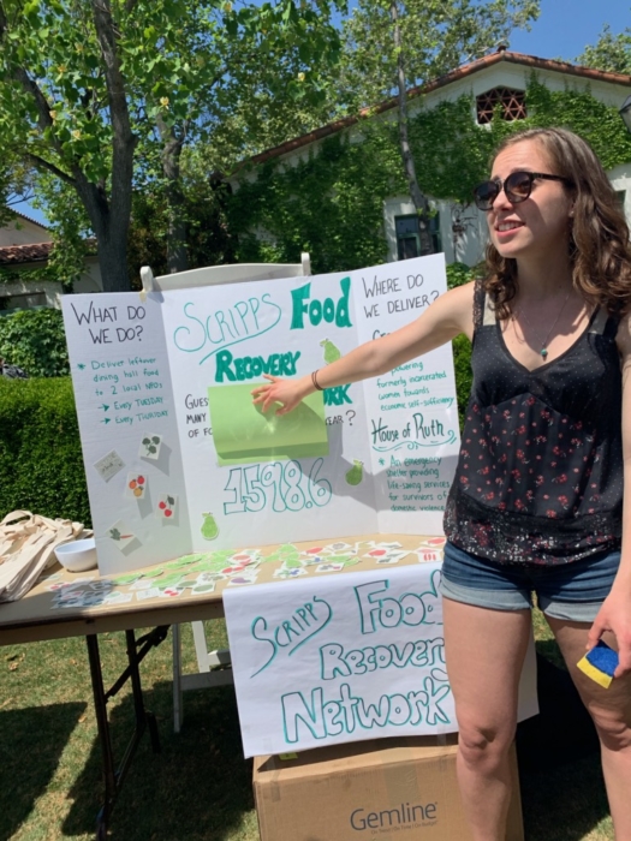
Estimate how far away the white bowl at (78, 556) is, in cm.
221.1
